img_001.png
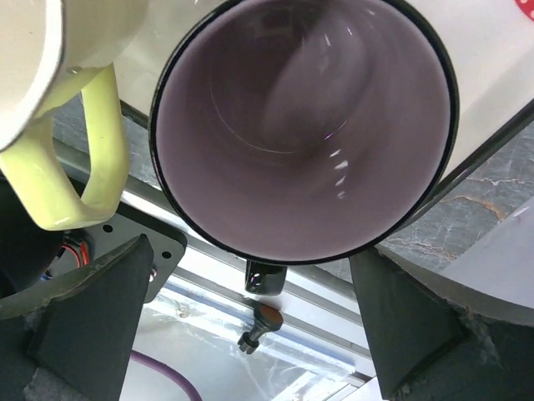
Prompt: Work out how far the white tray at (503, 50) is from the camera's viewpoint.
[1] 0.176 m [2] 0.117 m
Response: [1]

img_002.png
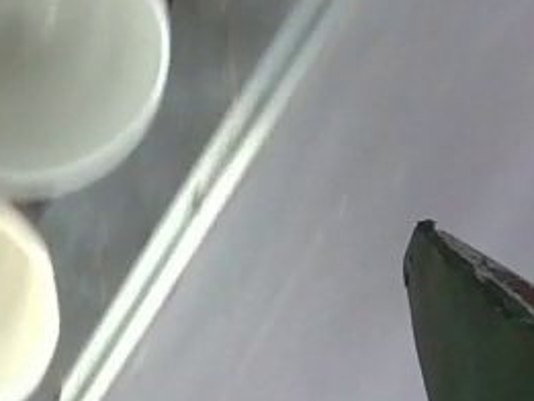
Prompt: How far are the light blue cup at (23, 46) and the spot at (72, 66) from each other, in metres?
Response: 0.018 m

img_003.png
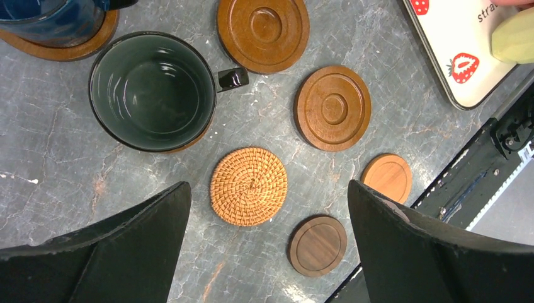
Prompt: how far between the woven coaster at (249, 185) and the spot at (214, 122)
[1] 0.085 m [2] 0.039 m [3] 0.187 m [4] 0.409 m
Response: [1]

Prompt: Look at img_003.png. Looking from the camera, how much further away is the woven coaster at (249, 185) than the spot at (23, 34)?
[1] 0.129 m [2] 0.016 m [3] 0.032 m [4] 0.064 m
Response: [1]

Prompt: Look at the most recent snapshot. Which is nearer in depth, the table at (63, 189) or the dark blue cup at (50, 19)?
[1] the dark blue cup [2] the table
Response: [1]

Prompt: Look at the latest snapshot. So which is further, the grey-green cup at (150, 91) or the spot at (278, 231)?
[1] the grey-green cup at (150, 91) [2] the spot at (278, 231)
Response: [2]

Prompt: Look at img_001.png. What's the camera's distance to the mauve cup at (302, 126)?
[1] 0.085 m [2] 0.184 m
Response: [2]

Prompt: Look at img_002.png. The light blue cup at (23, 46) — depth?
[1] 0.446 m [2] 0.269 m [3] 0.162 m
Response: [2]

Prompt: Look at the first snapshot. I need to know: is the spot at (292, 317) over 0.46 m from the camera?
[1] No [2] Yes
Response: [1]

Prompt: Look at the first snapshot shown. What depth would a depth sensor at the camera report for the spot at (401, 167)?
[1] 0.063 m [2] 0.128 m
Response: [2]

